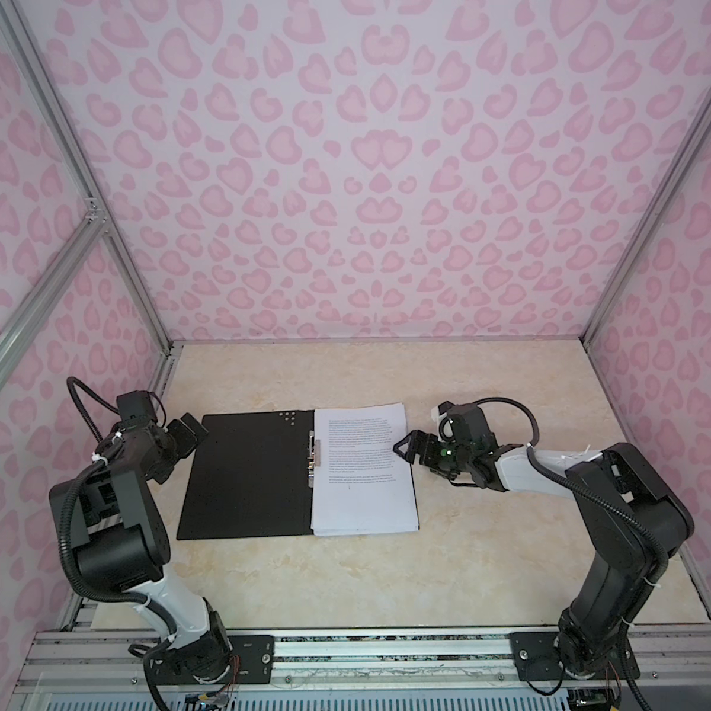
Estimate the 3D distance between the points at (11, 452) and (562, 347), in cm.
125.7
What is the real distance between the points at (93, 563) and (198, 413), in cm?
63.5
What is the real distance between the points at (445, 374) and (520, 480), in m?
0.514
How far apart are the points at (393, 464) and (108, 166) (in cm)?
85.6
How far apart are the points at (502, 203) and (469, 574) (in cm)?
77.4
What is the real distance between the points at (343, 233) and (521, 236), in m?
0.411
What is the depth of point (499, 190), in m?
0.951
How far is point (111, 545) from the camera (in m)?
0.475
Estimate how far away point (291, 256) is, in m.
1.072
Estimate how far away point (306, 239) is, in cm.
103.8
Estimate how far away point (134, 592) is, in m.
0.509
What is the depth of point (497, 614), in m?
0.799
